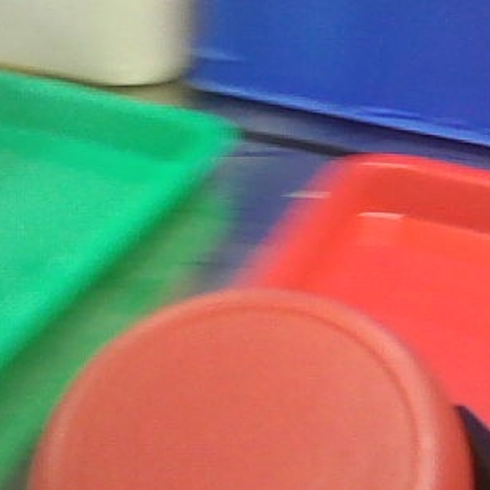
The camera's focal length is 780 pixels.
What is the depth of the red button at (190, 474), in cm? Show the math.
Physical size ≈ 4.6 cm
Opposite edges: (32, 474), (470, 474)
Size in the image = 470 - 32 = 438 px
Distance = focal length * physical size / size in the image = 780 * 4.6 / 438 = 8.2 cm
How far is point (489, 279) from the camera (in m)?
0.415
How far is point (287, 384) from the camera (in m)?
0.087
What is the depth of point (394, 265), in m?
0.424
